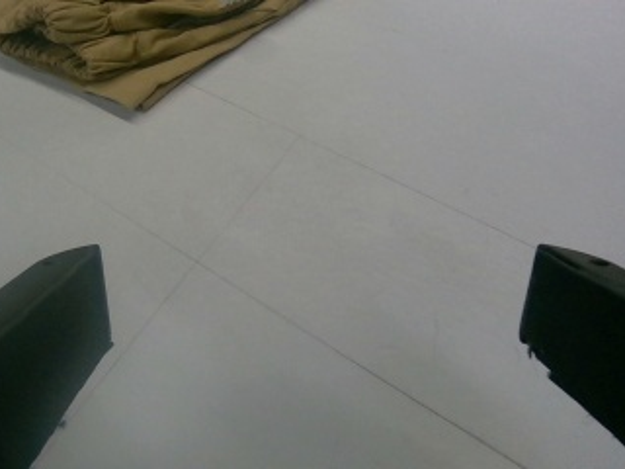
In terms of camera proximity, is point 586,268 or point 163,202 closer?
point 586,268

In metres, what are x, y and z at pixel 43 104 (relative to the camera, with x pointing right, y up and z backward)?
(-0.164, 0.079, -0.244)

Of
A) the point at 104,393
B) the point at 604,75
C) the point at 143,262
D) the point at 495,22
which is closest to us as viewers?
the point at 104,393

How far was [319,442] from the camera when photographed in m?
0.166

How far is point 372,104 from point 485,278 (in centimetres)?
11.7

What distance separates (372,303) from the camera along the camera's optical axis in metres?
0.194

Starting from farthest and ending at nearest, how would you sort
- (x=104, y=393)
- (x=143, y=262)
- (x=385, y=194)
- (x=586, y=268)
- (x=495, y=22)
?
(x=495, y=22)
(x=385, y=194)
(x=143, y=262)
(x=104, y=393)
(x=586, y=268)

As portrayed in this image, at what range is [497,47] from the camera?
280mm

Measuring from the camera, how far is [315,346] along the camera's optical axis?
183 millimetres

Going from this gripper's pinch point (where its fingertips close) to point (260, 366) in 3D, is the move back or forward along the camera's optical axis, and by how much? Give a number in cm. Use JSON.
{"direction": "forward", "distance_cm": 6.5}

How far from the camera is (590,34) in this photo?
0.288 meters

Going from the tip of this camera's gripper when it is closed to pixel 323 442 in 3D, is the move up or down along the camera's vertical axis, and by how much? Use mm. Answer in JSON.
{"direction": "down", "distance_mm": 75}

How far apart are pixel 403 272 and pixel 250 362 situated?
81 mm

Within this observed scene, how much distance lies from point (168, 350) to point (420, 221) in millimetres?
134

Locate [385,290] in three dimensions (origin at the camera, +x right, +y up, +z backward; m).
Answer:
(0.033, -0.025, -0.198)

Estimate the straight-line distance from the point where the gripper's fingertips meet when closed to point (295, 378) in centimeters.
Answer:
8.3

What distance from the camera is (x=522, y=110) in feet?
0.834

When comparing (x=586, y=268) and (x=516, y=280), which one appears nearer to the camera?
(x=586, y=268)

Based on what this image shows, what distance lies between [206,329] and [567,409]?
15.0 centimetres

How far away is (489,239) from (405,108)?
0.091 metres

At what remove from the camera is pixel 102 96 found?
9.42 inches

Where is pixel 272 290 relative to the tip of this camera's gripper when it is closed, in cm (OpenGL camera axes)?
(-1.7, -1.9, -8.2)

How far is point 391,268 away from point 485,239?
0.049 m

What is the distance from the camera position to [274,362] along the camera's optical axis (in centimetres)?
17.9

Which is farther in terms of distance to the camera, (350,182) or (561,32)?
(561,32)

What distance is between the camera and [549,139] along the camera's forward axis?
0.801ft

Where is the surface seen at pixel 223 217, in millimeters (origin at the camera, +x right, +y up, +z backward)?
(-45, 8, -212)
